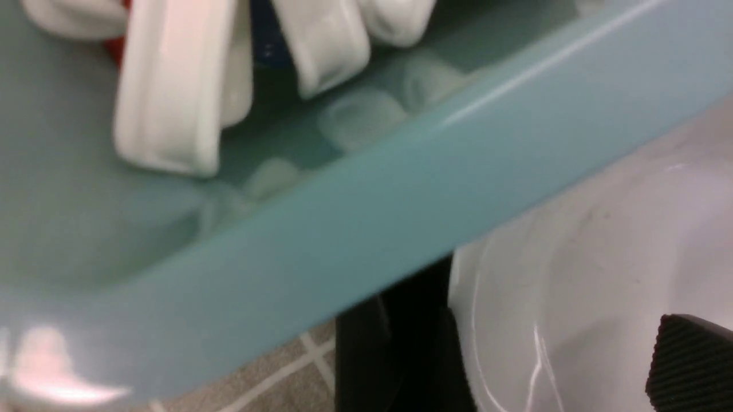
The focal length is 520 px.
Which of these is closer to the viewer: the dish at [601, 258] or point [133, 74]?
point [133, 74]
